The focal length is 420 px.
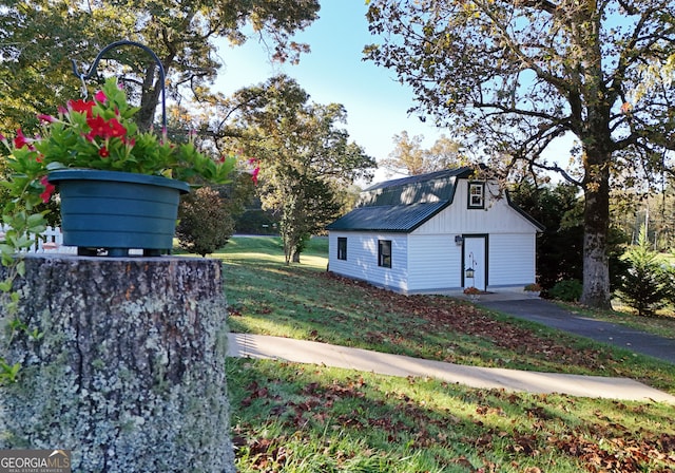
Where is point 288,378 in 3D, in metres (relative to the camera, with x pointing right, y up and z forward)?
(-0.53, -1.52, 4.48)

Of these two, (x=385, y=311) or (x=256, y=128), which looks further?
(x=256, y=128)

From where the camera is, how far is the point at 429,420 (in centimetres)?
394

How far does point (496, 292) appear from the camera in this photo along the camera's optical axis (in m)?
16.0

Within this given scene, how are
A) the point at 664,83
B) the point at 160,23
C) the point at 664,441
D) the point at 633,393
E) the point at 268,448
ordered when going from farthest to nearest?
the point at 160,23
the point at 664,83
the point at 633,393
the point at 664,441
the point at 268,448

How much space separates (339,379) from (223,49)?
629 inches

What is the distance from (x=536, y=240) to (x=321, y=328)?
1387 centimetres

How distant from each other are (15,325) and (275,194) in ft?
87.3

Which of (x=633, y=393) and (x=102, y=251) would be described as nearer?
(x=102, y=251)

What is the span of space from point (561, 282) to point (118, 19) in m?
18.3

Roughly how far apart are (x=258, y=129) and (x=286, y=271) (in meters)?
6.39

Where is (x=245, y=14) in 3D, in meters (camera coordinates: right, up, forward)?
(-3.13, 7.53, 14.16)

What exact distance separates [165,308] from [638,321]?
1371 cm

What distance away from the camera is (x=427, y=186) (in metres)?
17.0

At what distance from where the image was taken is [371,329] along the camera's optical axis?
782 centimetres

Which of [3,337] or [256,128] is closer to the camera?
[3,337]

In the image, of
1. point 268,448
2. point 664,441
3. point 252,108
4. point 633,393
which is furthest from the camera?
point 252,108

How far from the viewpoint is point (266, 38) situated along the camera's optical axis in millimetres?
15664

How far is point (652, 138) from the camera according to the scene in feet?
32.5

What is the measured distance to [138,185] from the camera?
1.65 m

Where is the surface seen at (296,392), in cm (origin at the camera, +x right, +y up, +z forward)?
(-40, -153, 410)

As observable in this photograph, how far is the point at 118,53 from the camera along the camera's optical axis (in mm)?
11352

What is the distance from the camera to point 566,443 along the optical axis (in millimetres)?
3818
